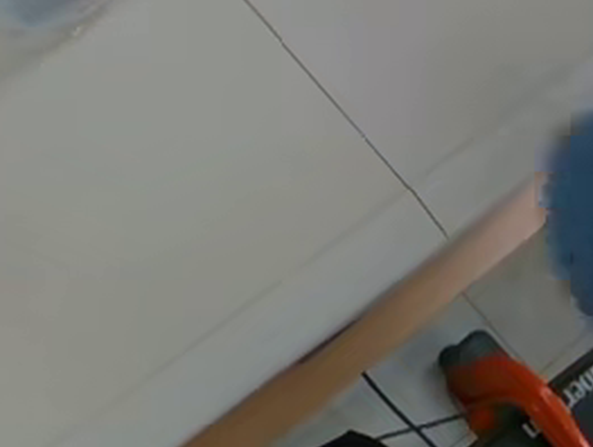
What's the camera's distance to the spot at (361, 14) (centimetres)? Depth: 33.5 centimetres.
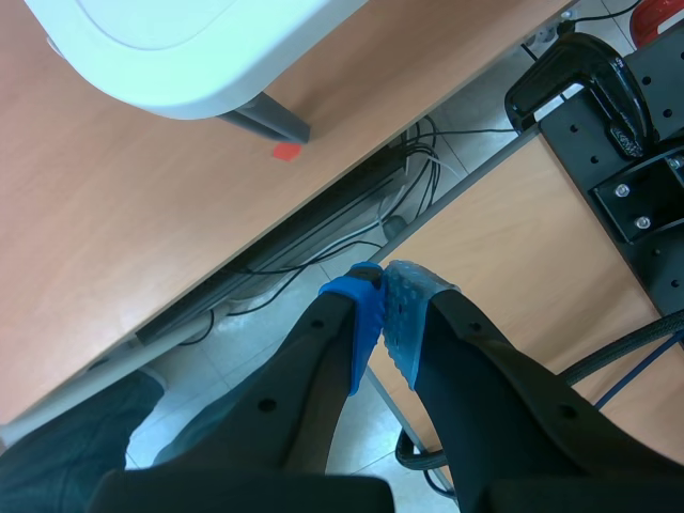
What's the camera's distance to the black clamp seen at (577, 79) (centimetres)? Depth: 34.0 centimetres.
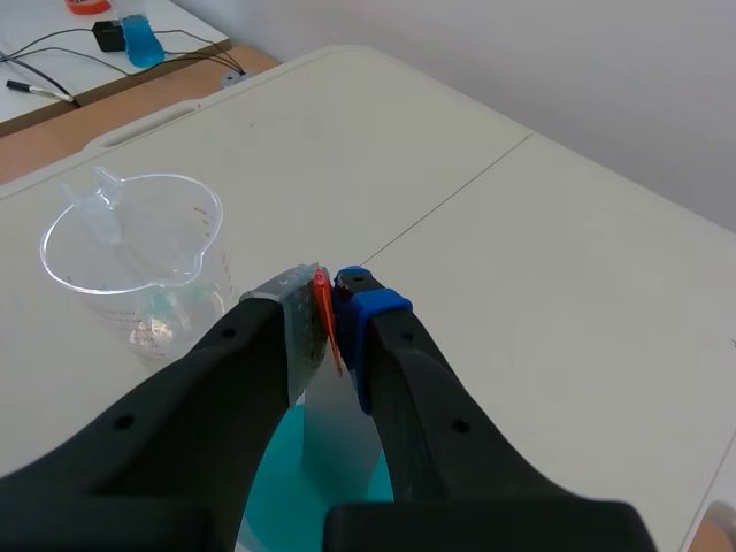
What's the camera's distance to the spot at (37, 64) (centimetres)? Depth: 86.5 centimetres.
